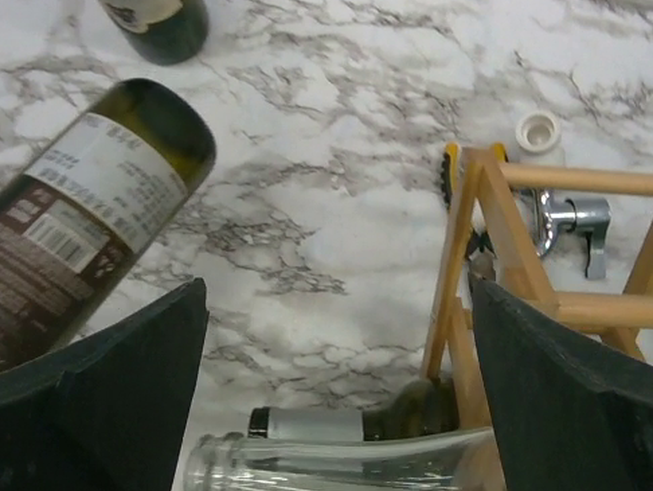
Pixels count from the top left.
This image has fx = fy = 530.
Input: Range to the spot at pixel [277, 297]? Tell me briefly.
Output: Looks like 428 millimetres.
Input: ok so the spot at pixel [222, 63] and the spot at pixel [57, 283], which one is further away from the camera in this shot
Tell me briefly.
Output: The spot at pixel [222, 63] is more distant.
Input: Say the depth of the spot at pixel [245, 30]. Tell me briefly.
Output: The spot at pixel [245, 30] sits about 470 millimetres away.
Input: How far from the camera would you say the spot at pixel [343, 86] is? Tell me briefly.
Output: The camera is 458 millimetres from the spot at pixel [343, 86].
